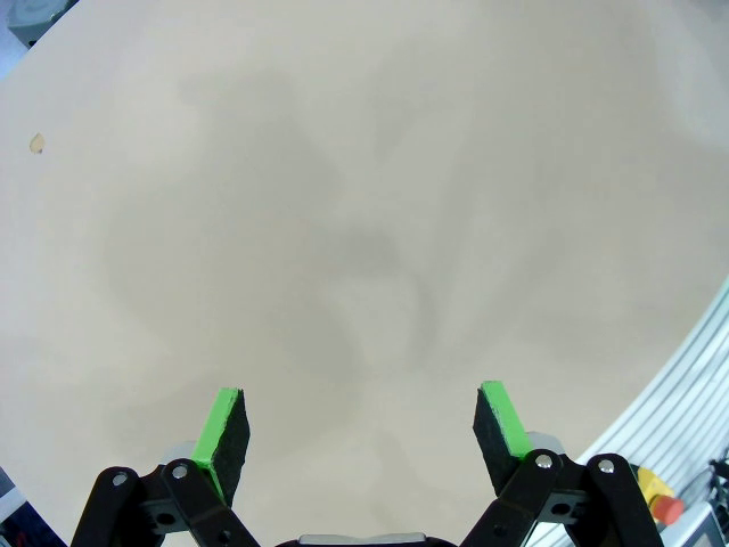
distance between the surface at <87, 46> and the surface at <210, 312>: 25.2 centimetres
true distance the surface at <202, 409> to the surface at <383, 141>: 22.8 centimetres
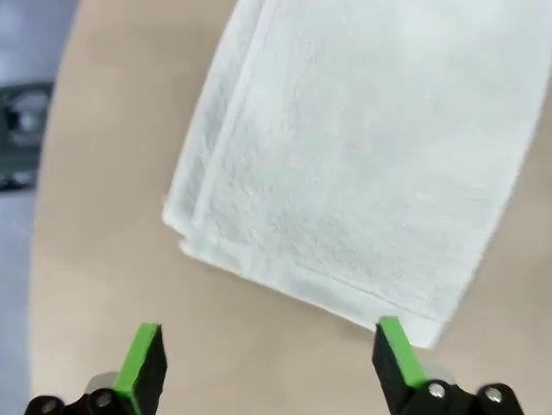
distance between the surface at <107, 202> and the surface at <136, 370>: 15.0 centimetres
true distance the surface at <408, 23> to the surface at <6, 210>: 155.1 centimetres
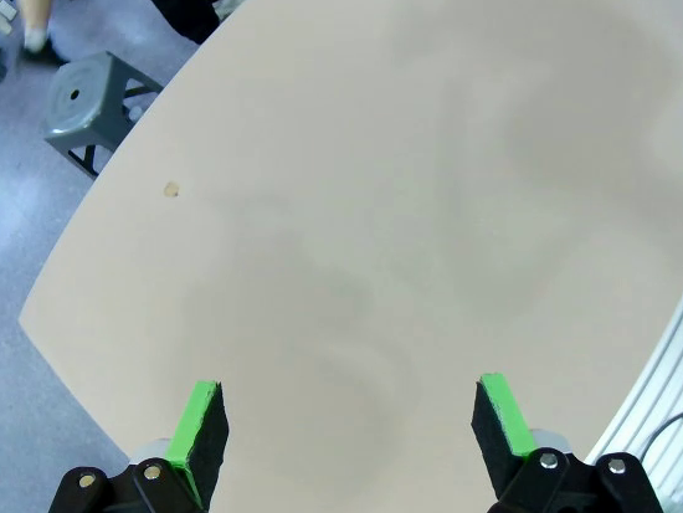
distance between the surface at <75, 140> and the surface at <40, 199>: 60.9 centimetres
true distance the surface at <661, 287> to the surface at <378, 81>: 35.4 centimetres
